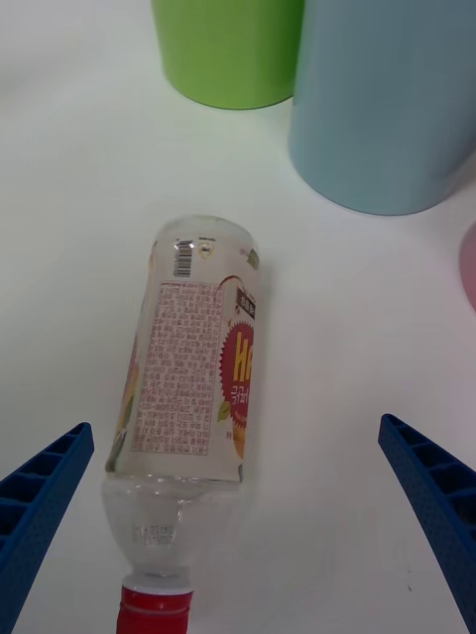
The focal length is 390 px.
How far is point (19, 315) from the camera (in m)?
0.272
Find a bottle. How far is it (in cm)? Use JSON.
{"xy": [174, 468], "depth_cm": 16.8}
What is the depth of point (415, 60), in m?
0.202
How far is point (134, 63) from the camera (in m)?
0.386
